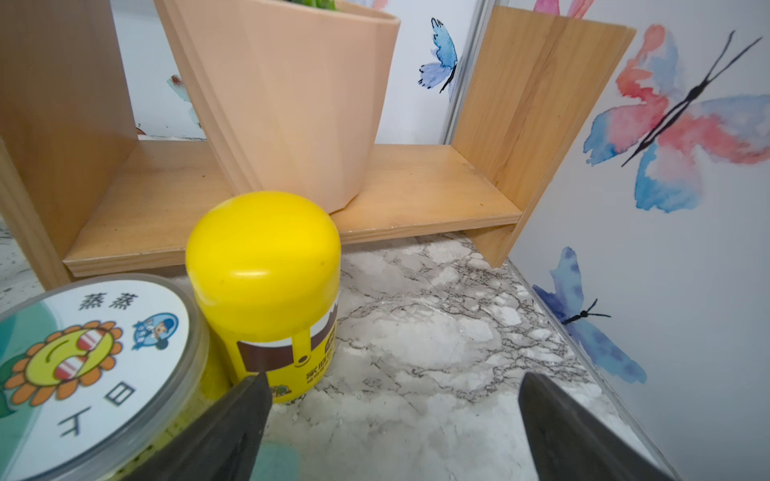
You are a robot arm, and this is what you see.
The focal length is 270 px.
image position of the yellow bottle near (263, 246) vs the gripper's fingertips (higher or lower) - Higher.
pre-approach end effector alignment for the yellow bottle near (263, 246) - 5.7 centimeters left, 3.0 centimeters up.
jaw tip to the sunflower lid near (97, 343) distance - 12.0 centimeters.
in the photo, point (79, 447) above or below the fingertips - Below.
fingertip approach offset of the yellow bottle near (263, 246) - 4.5 centimeters.
